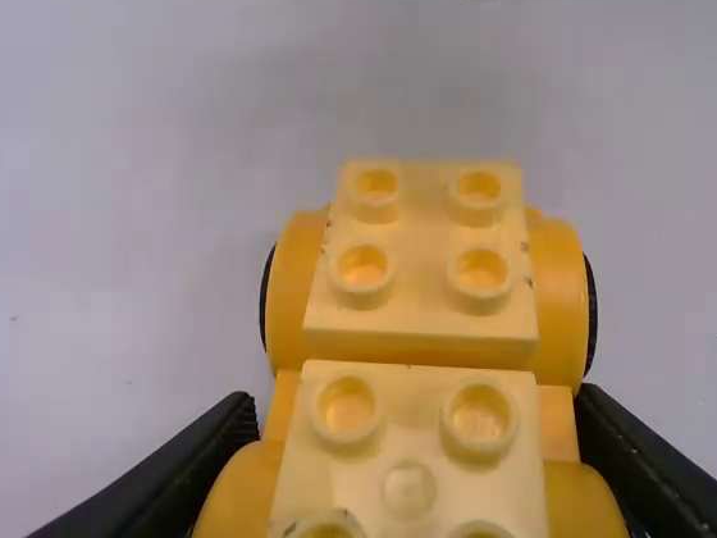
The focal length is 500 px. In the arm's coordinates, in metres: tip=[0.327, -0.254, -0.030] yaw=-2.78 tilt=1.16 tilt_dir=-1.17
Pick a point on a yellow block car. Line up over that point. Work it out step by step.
Yellow block car: pixel (423, 350)
Going straight down, the gripper lands at: (411, 416)
Error right in the image ~ 0.005 m
Error up in the image ~ -0.002 m
Image right, in the arm's axes = (cos(yaw), sin(yaw)) = (cos(-2.78), sin(-2.78)) = (-0.935, -0.354)
Image up, in the arm's axes = (-sin(yaw), cos(yaw)) = (0.354, -0.935)
Move = error right * image right + error up * image up = 0.005 * (-0.935, -0.354) + (-0.002) * (0.354, -0.935) = (-0.005, 0.000) m
New position = tip + move = (0.327, -0.254) + (-0.005, 0.000) = (0.322, -0.254) m
Distance to move = sqrt((-0.005)**2 + 0.000**2) = 0.005 m
Lined up already (within 0.02 m)? 0.005 < 0.02, so yes
